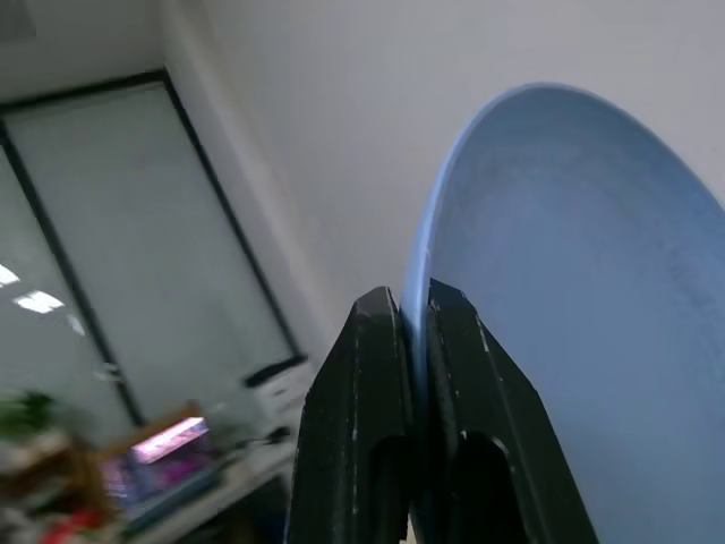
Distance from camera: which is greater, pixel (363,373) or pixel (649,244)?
pixel (649,244)
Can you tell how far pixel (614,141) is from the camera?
about 16.4 centimetres
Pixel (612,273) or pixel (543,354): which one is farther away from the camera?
pixel (612,273)
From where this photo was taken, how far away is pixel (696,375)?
about 17.0 centimetres
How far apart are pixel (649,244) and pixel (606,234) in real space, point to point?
about 2.5 centimetres
